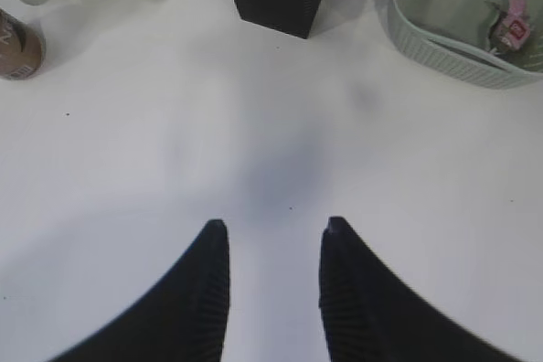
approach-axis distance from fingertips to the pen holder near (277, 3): 12 in.
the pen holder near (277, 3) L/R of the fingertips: Right.
